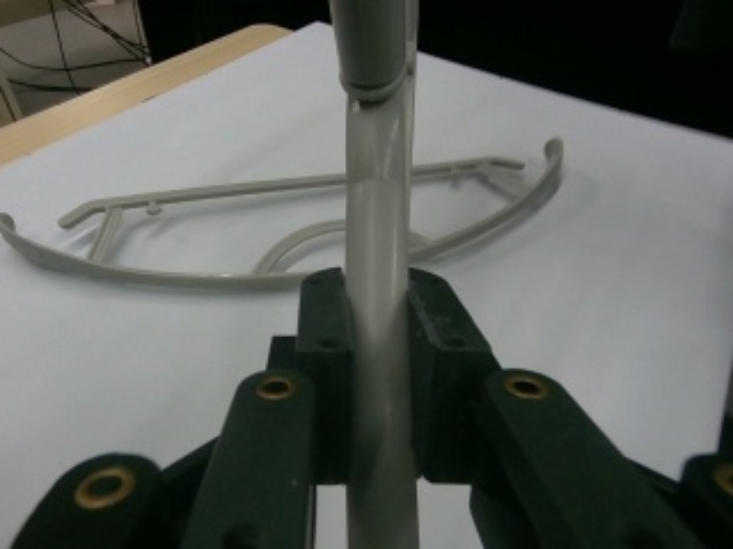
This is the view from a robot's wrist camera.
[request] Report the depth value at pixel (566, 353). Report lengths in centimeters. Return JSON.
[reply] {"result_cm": 29.6}
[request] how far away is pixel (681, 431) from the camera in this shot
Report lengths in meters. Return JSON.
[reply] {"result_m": 0.269}
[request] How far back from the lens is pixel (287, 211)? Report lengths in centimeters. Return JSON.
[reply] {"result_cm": 36.0}
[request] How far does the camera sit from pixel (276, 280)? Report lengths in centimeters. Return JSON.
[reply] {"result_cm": 30.1}
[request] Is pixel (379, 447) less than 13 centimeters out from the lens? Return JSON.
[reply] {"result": true}
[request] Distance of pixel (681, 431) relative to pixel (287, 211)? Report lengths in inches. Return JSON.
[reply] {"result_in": 10.7}
